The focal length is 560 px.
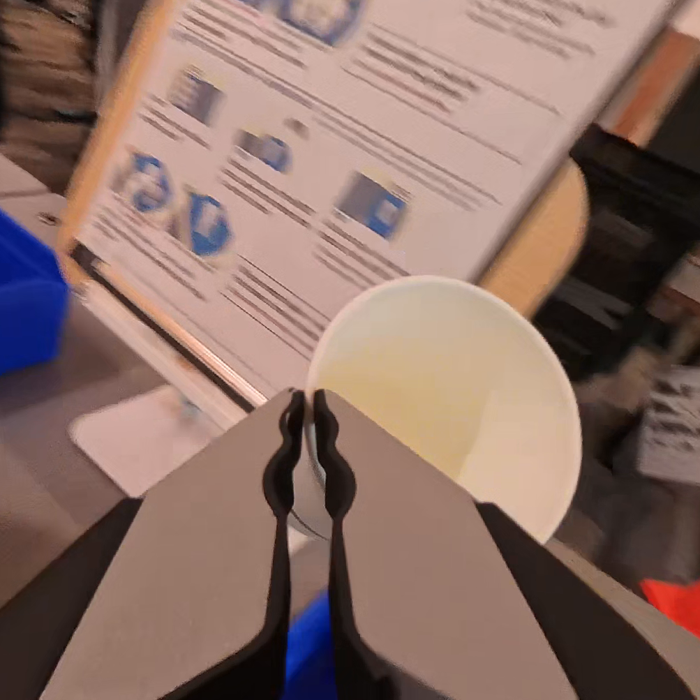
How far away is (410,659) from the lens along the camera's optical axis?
6.4 cm

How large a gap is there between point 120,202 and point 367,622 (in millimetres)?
422

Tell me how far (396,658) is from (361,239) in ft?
0.975

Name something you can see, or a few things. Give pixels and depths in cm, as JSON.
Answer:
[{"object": "single white paper cup", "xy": [453, 402], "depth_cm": 17.7}]

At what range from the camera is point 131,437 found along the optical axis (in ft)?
1.656

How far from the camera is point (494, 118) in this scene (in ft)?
1.064

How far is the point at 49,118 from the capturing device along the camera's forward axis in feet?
10.797

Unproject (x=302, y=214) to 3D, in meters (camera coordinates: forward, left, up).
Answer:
(0.362, 0.031, 0.078)

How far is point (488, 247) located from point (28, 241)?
17.68 inches

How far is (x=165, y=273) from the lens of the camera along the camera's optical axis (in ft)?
1.317

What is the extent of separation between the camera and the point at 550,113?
0.314 metres

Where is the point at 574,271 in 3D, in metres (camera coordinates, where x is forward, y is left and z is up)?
(1.859, -0.679, 0.215)

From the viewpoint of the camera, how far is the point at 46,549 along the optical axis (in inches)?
15.06

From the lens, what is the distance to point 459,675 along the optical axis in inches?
2.46
